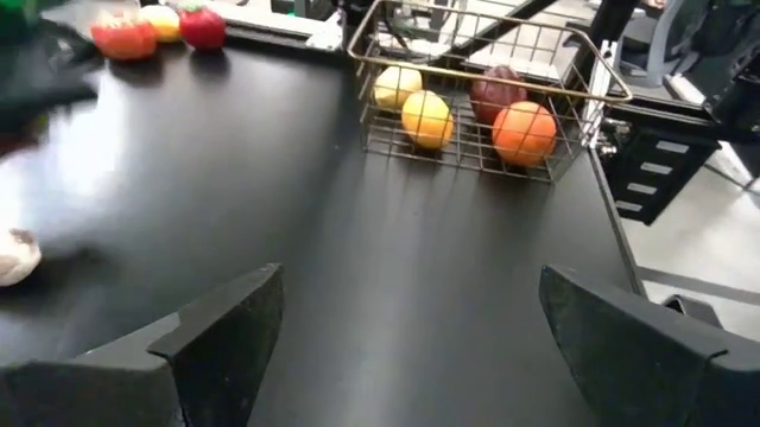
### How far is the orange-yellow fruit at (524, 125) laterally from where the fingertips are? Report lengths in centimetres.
14.8 centimetres right, roughly.

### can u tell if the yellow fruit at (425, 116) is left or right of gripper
Easy: right.

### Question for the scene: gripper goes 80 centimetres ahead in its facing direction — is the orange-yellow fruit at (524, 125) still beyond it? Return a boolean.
false

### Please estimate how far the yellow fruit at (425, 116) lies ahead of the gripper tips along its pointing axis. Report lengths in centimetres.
About 35.8 centimetres.

